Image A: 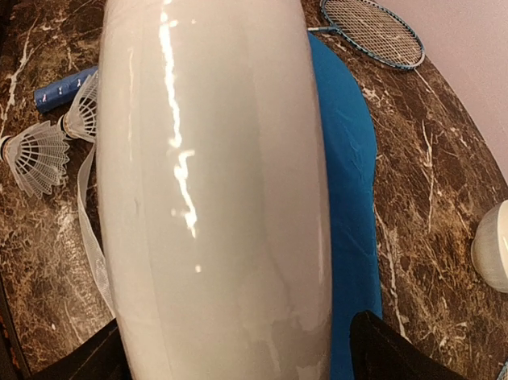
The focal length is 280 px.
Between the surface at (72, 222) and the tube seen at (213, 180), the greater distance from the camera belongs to the surface at (72, 222).
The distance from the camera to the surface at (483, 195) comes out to 13 inches.
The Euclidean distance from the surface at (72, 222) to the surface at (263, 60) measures 8 inches.
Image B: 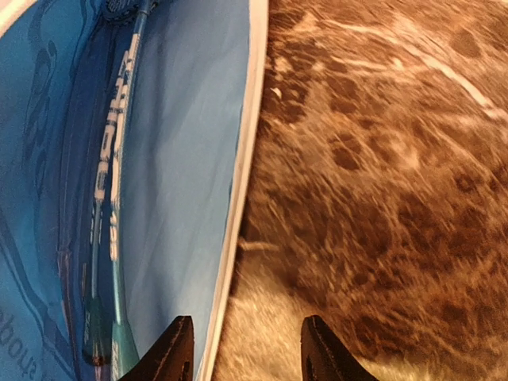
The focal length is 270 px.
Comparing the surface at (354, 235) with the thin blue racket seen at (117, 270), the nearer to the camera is the surface at (354, 235).
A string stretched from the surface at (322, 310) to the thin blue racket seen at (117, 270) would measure 6 inches.
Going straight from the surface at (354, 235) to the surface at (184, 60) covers 6 inches.
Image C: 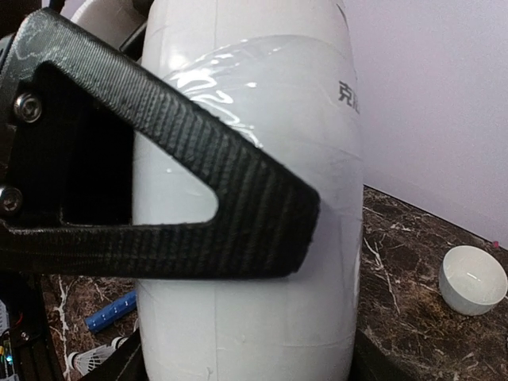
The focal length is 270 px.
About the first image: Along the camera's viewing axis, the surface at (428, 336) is 9 inches out.
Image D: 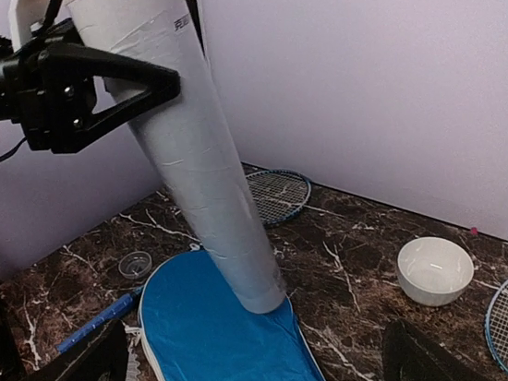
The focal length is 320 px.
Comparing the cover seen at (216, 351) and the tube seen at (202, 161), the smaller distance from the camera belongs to the tube.
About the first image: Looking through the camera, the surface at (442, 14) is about 15 inches away.
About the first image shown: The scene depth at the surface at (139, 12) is 2 inches.
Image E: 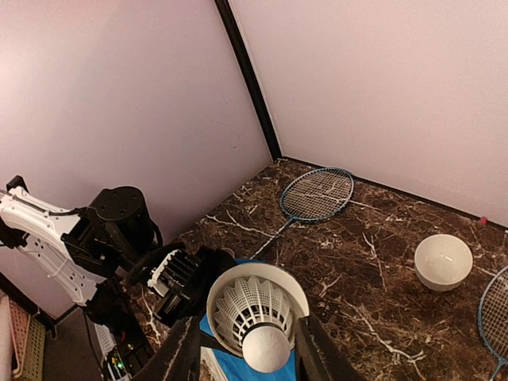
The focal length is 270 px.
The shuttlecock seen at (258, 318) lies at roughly 6 inches from the camera.
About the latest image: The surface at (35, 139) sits 21 inches from the camera.
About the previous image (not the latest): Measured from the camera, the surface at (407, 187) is 25 inches away.
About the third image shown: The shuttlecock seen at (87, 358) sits 2 inches from the camera.
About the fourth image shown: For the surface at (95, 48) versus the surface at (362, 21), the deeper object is the surface at (362, 21).
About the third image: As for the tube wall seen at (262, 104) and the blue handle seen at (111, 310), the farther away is the blue handle.
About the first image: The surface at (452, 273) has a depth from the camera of 10 inches.
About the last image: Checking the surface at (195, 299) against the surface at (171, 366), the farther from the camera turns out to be the surface at (195, 299).
